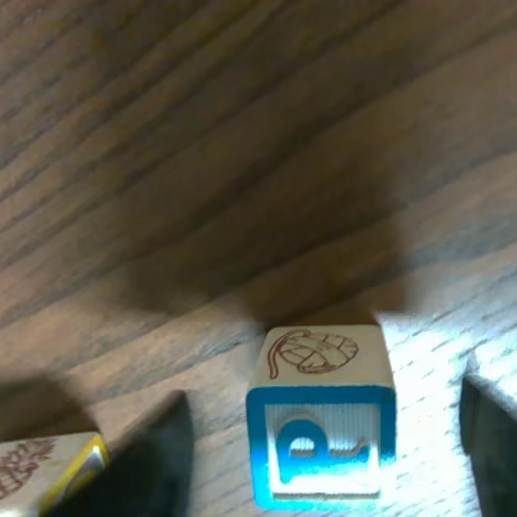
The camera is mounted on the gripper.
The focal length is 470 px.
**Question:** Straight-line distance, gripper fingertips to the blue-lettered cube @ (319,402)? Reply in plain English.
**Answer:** Straight-line range from the fingertips to the blue-lettered cube @ (319,402): 0.8 cm.

